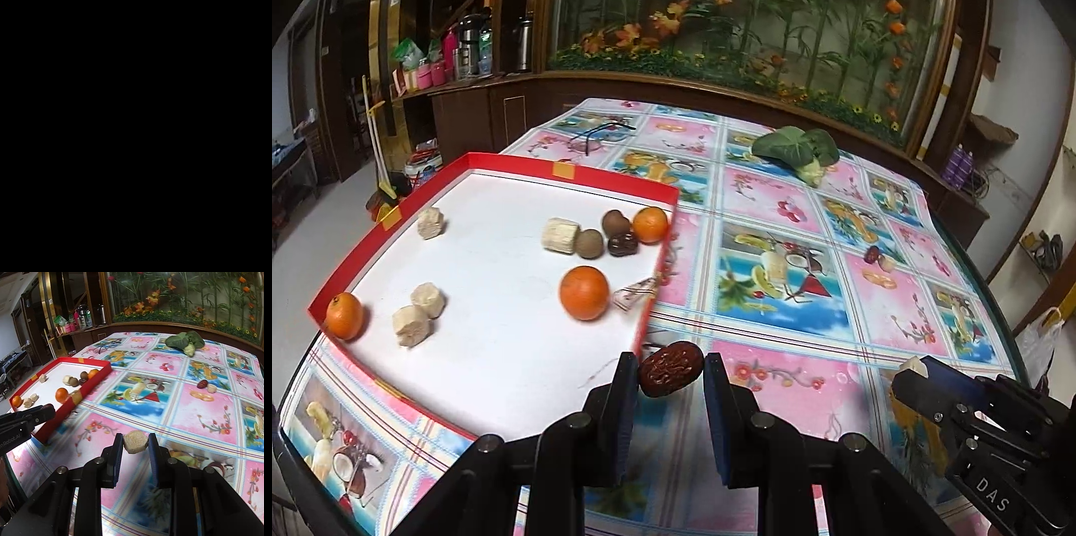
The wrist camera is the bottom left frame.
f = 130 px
Input: Would you say the pale sugarcane chunk at 135,441 or the tray at 87,388 is farther from the camera?
Output: tray
Input: Give me the depth of the leafy green vegetable at 185,342. (in cm) Just the number.
Output: 34.9
Input: For this image, determine the depth of the date at 202,384. (in cm) Just the number.
Output: 23.6
